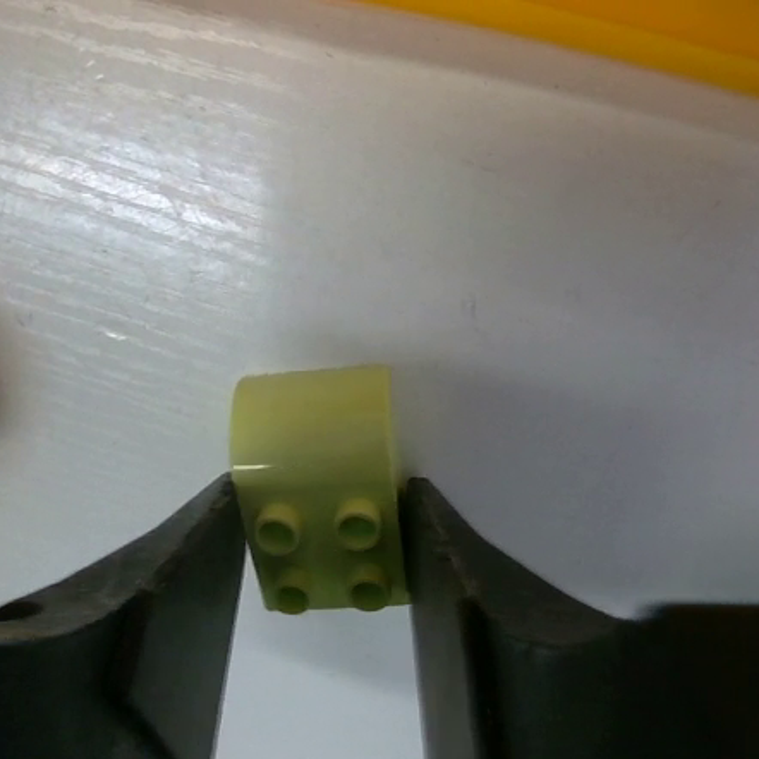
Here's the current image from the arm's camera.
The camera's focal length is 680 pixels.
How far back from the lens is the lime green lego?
roughly 13 cm
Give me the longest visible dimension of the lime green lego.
roughly 5 cm
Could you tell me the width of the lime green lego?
roughly 3 cm
